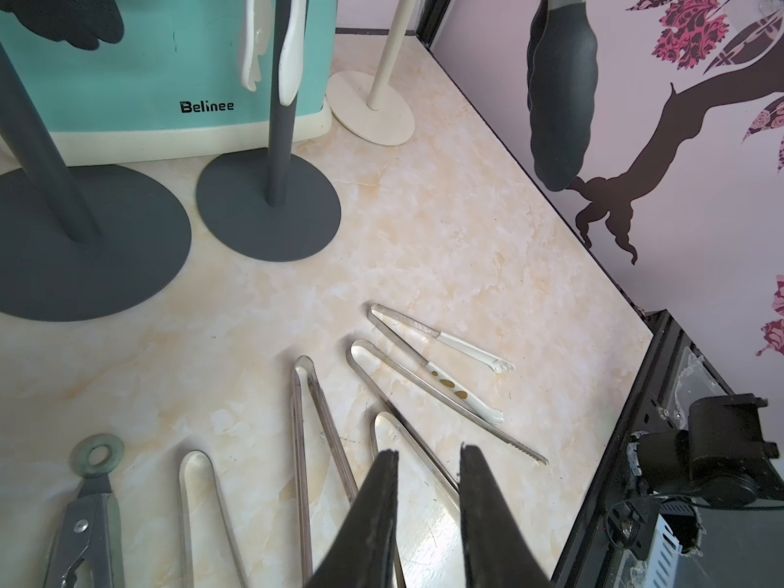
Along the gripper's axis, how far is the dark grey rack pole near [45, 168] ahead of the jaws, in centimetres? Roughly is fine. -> Still 14cm.
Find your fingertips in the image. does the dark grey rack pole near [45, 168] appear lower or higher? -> The dark grey rack pole near [45, 168] is higher in the image.
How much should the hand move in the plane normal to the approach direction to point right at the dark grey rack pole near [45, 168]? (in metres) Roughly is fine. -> It's 0.23m to the left and 0.06m up in the gripper's frame.
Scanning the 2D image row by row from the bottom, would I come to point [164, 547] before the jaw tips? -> Yes.
